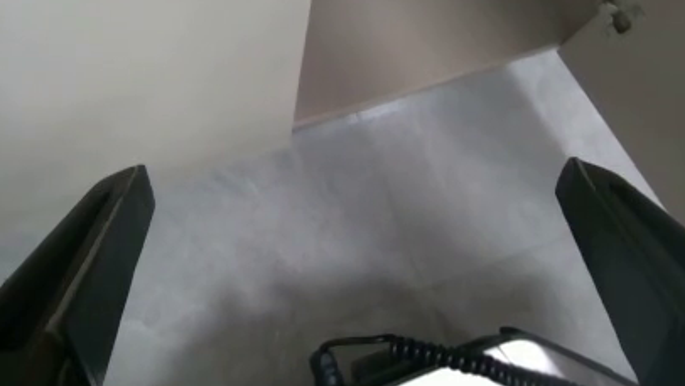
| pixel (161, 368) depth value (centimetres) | 63.1 |
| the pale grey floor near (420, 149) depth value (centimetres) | 73.9 |
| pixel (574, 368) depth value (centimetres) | 48.4 |
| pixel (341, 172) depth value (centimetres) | 71.4 |
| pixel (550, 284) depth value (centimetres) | 73.5 |
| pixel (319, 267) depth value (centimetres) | 68.7 |
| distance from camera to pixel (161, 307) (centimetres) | 64.2 |
